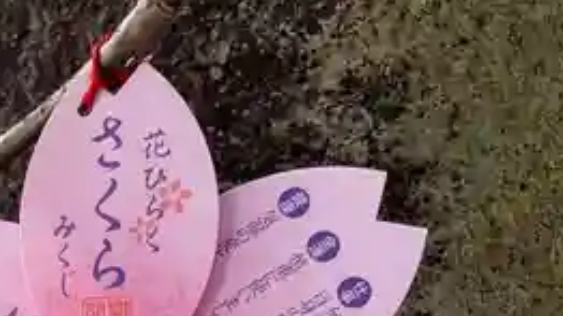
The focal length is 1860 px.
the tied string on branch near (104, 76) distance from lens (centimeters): 40.8
